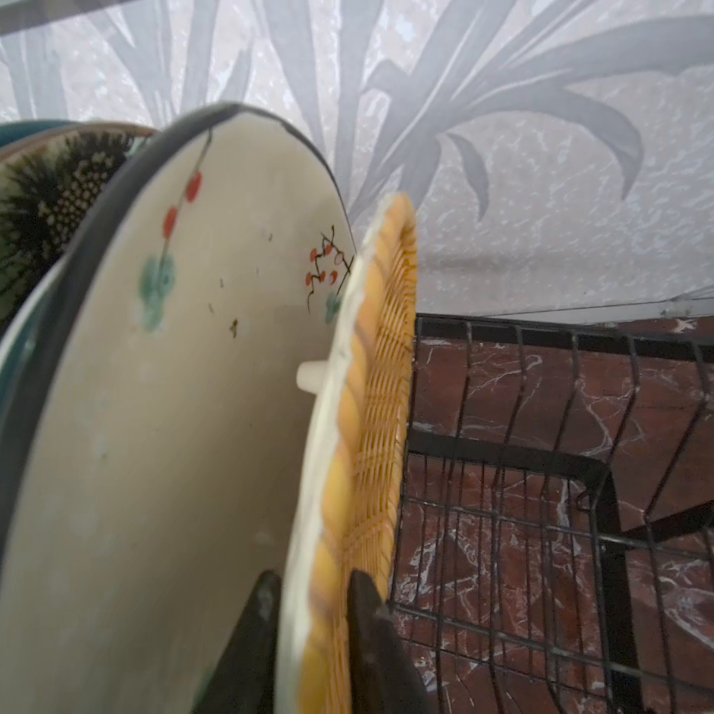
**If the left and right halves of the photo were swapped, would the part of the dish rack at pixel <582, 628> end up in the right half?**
no

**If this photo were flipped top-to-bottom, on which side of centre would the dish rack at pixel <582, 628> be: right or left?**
right

